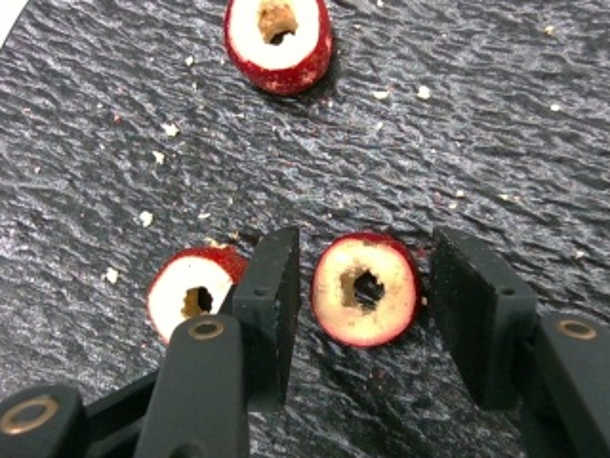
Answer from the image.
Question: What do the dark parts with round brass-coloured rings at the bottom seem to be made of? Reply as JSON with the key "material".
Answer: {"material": "plastic"}

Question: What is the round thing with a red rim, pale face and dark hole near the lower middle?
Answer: a cored piece of red fruit

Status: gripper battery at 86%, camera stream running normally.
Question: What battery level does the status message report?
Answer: 86%

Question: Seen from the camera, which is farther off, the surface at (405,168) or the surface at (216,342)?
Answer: the surface at (405,168)

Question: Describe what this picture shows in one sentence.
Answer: A black two-fingered gripper is positioned around one of three small red fruit pieces with hollow centres on a dark, textured surface scattered with pale crumbs.

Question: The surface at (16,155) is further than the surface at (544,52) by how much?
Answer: ~36 mm

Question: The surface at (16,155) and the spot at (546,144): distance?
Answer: ~160 mm

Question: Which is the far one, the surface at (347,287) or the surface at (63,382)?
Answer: the surface at (63,382)

